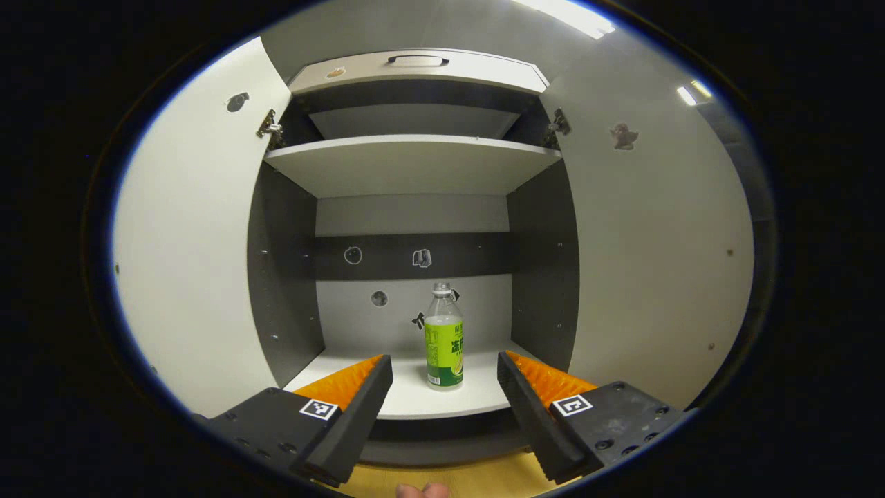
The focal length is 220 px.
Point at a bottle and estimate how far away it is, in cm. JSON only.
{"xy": [444, 322], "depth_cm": 32.6}
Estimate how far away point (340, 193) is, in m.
0.482
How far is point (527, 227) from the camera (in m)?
0.473
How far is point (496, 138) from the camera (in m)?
0.534
